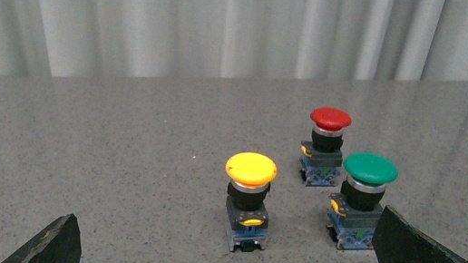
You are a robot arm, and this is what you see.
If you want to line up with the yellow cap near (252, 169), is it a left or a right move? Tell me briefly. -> Going by the photo, right.
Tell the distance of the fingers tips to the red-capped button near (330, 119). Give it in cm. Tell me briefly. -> 28.2 cm, roughly.
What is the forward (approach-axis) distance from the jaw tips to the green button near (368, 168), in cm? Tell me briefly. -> Around 15.2 cm to go.
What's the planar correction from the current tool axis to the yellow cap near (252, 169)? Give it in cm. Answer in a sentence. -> Move the gripper 3.9 cm right and 8.0 cm down.
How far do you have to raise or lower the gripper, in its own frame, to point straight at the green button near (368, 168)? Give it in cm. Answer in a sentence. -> It's 8.2 cm down in the gripper's frame.
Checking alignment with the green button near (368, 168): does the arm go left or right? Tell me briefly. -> Right, that's it.
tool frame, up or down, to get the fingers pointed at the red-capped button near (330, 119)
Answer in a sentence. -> Shift down.
